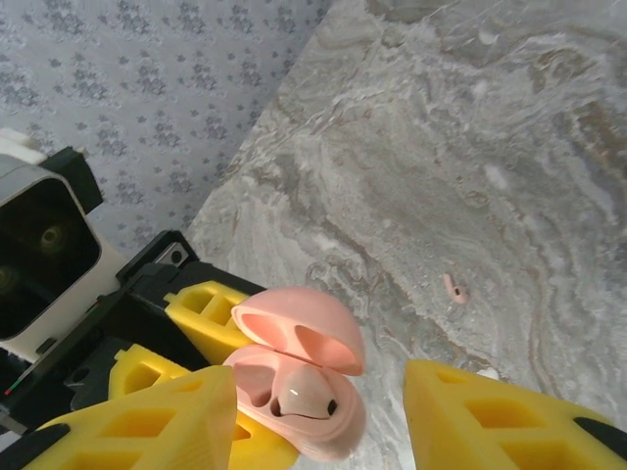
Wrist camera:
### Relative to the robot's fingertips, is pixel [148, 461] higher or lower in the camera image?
Pixel [148, 461] is lower in the camera image.

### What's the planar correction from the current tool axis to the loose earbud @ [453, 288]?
Go 121 mm right and 113 mm down.

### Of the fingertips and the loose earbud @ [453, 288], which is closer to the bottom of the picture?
The fingertips are closer to the bottom edge than the loose earbud @ [453, 288].

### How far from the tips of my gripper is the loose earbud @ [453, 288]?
Close to 270 mm.

